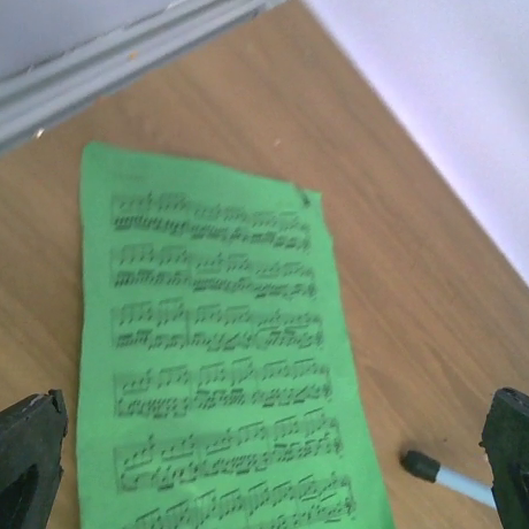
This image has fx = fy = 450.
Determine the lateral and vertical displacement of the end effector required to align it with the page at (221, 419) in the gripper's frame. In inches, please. To line the gripper up with the page at (221, 419) in its own frame, it should move 1.3 in left and 5.7 in down.
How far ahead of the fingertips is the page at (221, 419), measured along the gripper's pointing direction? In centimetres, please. Along the tool axis, the page at (221, 419) sits beyond the tool tip by 14.4 cm.
